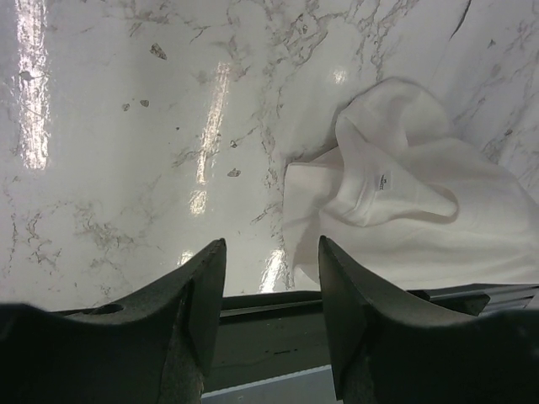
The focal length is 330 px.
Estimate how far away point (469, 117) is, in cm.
35.0
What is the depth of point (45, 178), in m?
0.217
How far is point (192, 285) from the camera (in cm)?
9.0
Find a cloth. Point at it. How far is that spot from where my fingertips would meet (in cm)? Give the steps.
Where the fingertips would meet: pixel (270, 244), depth: about 14.9 cm
Cloth: pixel (429, 215), depth: about 26.3 cm
Forward = object depth - fingertip depth = 26.3 - 14.9 = 11.4 cm
Right of the fingertips: about 12.6 cm
Down from the fingertips: about -0.9 cm
Total distance = sqrt(forward^2 + right^2 + down^2) = sqrt(11.4^2 + 12.6^2 + (-0.9)^2) = 17.0 cm
